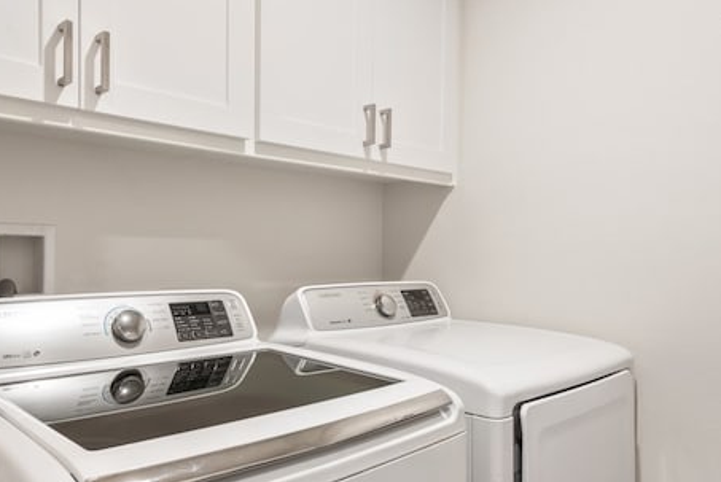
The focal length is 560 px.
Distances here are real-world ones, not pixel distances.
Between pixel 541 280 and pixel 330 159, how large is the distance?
28.6 inches

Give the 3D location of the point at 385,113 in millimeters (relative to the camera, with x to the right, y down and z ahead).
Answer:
(66, -350, 1549)

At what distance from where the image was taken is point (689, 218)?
1.43 metres

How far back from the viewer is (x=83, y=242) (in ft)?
4.26

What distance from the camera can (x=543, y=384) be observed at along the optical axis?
1.09 m

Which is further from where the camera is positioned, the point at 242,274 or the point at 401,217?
the point at 401,217

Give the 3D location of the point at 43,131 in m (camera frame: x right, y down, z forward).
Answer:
(-0.67, -0.23, 1.12)

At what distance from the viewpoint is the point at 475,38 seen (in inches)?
72.2

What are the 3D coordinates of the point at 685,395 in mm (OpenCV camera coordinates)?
(788, 378, 1431)

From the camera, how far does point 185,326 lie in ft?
3.95

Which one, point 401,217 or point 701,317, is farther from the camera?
point 401,217

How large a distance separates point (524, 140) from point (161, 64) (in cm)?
109

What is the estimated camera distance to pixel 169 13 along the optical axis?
1.10m

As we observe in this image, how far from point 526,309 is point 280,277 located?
75 centimetres

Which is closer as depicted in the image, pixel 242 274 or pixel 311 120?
pixel 311 120

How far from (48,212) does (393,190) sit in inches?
46.8

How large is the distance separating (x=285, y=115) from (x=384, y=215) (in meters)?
0.84

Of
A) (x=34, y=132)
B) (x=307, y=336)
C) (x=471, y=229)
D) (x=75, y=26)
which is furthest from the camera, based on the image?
(x=471, y=229)

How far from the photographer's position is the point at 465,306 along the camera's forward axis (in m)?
1.85

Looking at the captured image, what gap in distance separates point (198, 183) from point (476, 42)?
1.00 metres

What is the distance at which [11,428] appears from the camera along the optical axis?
65 cm

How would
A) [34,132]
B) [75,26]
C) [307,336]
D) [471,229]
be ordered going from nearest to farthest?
1. [75,26]
2. [34,132]
3. [307,336]
4. [471,229]

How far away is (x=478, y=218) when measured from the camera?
182cm
